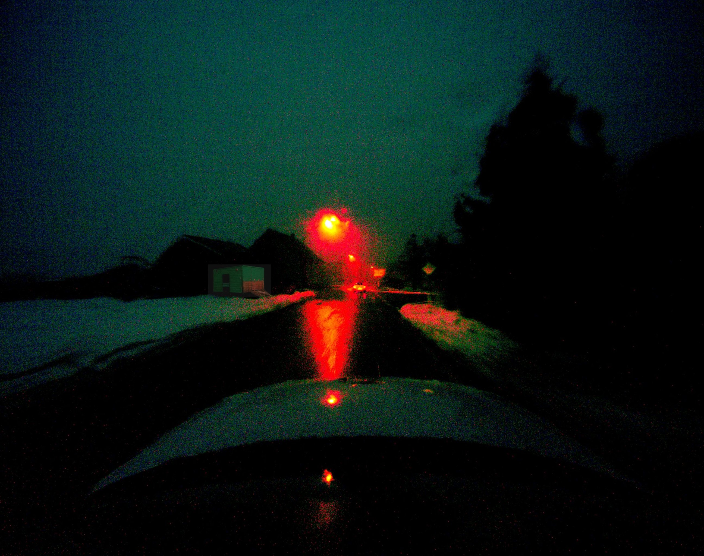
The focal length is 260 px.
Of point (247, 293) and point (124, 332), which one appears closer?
point (124, 332)

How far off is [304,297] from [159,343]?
50.5 ft

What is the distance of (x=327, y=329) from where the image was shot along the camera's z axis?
26.9ft

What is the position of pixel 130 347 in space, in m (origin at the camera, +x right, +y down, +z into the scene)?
(-5.54, 1.72, 6.45)

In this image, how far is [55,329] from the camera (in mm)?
9241

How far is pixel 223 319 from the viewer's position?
33.8 feet

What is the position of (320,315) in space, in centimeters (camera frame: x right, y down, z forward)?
(-157, 166, 1128)

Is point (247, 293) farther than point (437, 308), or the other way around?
point (247, 293)

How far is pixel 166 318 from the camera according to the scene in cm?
1156

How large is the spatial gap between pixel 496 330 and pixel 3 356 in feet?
38.4

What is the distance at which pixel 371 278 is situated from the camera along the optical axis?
224 ft

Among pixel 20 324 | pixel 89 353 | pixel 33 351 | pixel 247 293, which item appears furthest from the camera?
pixel 247 293

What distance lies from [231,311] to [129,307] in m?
10.3

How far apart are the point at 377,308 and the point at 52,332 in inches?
2417

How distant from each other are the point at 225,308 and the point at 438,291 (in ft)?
37.9

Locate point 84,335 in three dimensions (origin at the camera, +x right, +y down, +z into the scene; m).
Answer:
(-8.64, 1.85, 8.36)

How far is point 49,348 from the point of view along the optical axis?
668 cm

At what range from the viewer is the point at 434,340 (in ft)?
21.6

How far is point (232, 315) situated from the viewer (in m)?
12.3

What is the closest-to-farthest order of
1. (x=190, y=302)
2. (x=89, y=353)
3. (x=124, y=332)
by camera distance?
(x=89, y=353), (x=124, y=332), (x=190, y=302)

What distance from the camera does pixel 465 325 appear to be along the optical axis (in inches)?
301

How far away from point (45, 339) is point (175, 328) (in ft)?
11.2

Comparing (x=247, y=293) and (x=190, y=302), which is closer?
(x=190, y=302)
